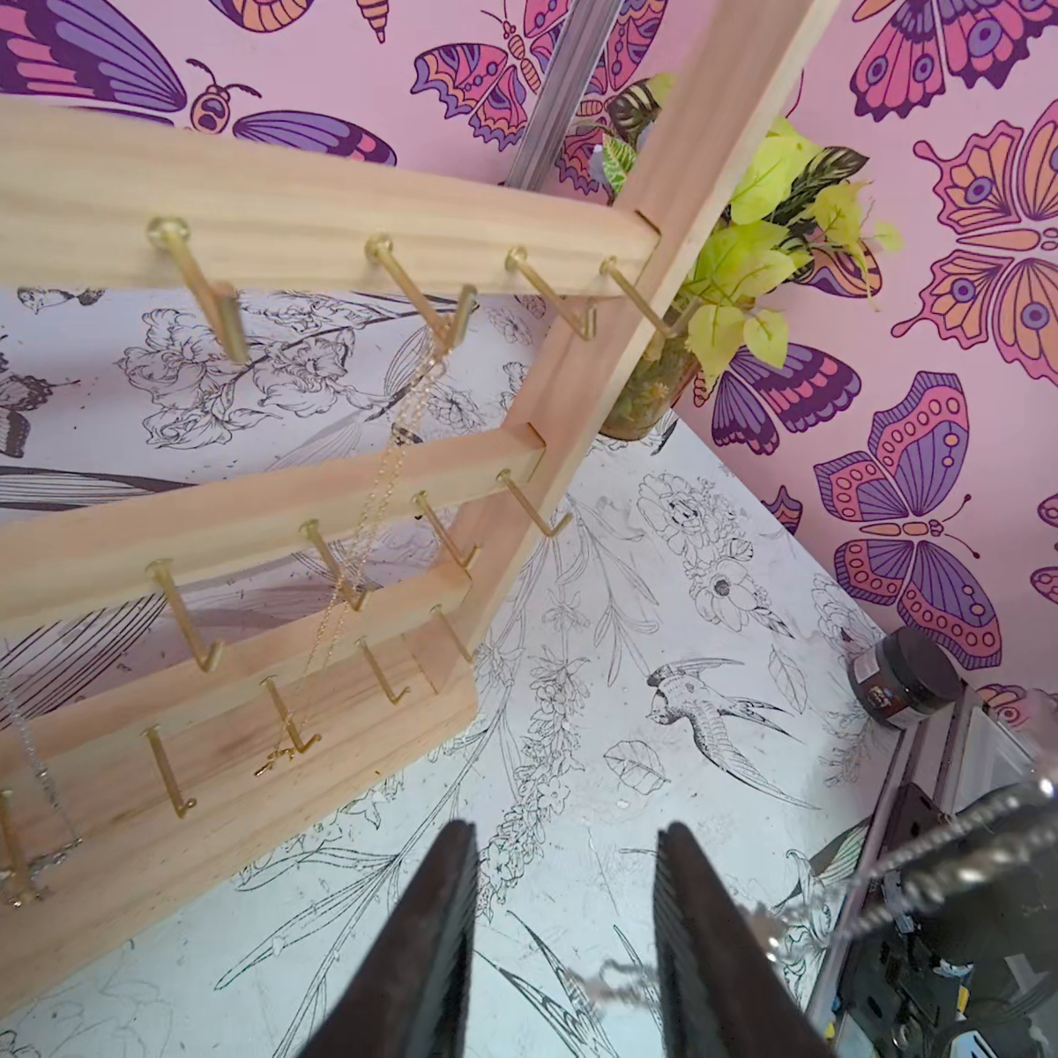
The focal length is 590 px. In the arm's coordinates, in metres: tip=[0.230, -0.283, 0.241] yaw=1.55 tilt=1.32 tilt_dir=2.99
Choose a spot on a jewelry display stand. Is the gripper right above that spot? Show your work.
Jewelry display stand: pixel (321, 247)
Where the gripper would land: below the picture
Error right in the picture ≈ -0.071 m
Error up in the picture ≈ 0.090 m
Picture right, in the arm's axes = (cos(yaw), sin(yaw)) = (cos(1.55), sin(1.55)) = (0.021, 1.000)
Picture up, in the arm's axes = (-sin(yaw), cos(yaw)) = (-1.000, 0.021)
Move = error right × picture right + error up × picture up = -0.071 × (0.021, 1.000) + 0.090 × (-1.000, 0.021) = (-0.091, -0.069) m
New position = tip + move = (0.230, -0.283) + (-0.091, -0.069) = (0.139, -0.352) m
Length of the move = √((-0.091)² + (-0.069)²) = 0.114 m
Lined up (within 0.02 m)? 0.114 ≥ 0.02, so no
